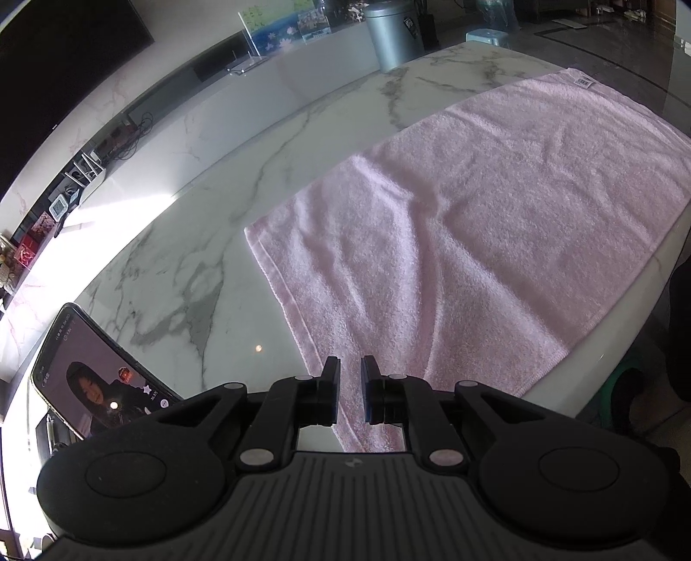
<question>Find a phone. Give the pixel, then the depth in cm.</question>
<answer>95,380, 14 centimeters</answer>
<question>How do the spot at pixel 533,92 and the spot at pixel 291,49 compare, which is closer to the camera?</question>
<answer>the spot at pixel 533,92</answer>
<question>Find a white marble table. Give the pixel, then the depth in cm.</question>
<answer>181,241, 40 centimeters</answer>
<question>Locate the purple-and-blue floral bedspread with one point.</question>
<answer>no purple-and-blue floral bedspread visible</answer>
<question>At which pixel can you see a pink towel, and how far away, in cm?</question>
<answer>467,241, 26 centimeters</answer>
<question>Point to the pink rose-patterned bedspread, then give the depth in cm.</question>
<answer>pink rose-patterned bedspread not found</answer>
